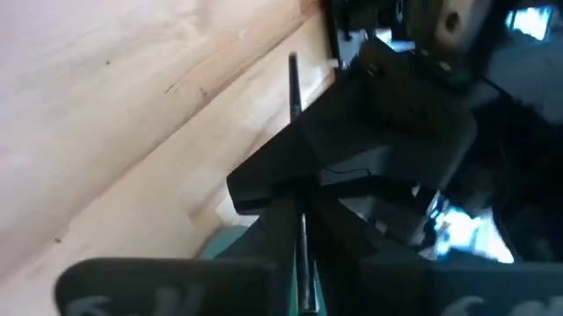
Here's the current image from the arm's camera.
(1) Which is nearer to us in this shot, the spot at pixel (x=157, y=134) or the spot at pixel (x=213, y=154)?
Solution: The spot at pixel (x=157, y=134).
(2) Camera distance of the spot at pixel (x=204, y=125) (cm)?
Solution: 25.4 centimetres.
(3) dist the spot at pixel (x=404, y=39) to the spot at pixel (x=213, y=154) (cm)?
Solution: 30.9 centimetres.
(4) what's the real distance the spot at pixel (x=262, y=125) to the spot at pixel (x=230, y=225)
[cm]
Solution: 11.7 centimetres.
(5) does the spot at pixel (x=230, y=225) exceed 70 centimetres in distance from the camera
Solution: No.
